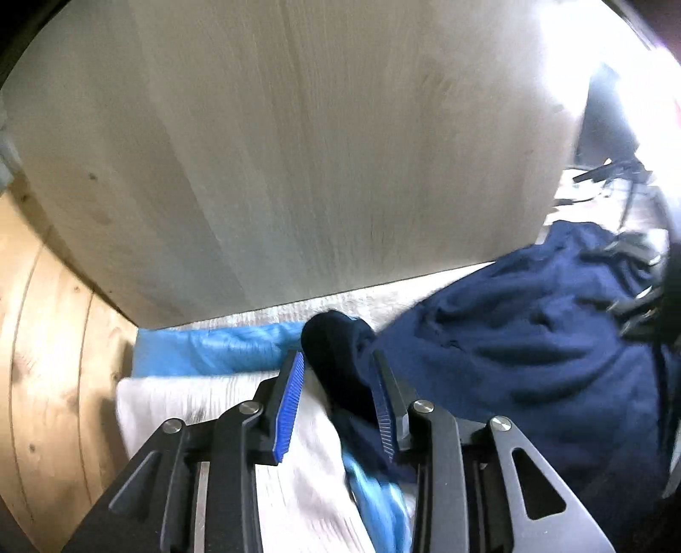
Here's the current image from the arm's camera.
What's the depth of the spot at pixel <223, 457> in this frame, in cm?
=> The depth is 5.7 cm.
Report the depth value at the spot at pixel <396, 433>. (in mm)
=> 74 mm, roughly.
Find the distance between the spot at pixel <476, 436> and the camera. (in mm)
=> 67 mm.
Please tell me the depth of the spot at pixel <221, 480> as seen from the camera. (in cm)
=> The depth is 5.0 cm.
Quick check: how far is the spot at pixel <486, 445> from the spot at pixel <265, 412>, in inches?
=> Somewhere around 3.0 in.
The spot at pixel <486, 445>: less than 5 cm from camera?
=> No
